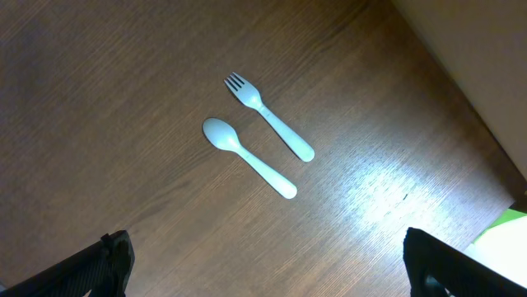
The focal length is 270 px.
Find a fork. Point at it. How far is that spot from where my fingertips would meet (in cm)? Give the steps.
Where the fingertips would meet: at (260, 246), depth ~ 9.5 cm
Fork: at (240, 87), depth ~ 35.3 cm
Forward = object depth - fingertip depth = 35.3 - 9.5 = 25.8 cm
Right of the fingertips ~ -2.7 cm
Down from the fingertips ~ -11.5 cm
Total distance = sqrt(forward**2 + right**2 + down**2) = sqrt(25.8**2 + (-2.7)**2 + (-11.5)**2) = 28.4 cm
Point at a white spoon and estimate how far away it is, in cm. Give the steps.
Pixel: (220, 133)
Opposite edges: (206, 120), (289, 198)
Apparent size = sqrt((289 - 206)**2 + (198 - 120)**2) = 114 px
True size ~ 15.7 cm
Distance from the camera = focal length * true size / apparent size = 270 * 15.7 / 114 = 37.2 cm
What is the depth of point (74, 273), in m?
0.067
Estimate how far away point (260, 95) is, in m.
0.362
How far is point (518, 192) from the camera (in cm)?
42.6
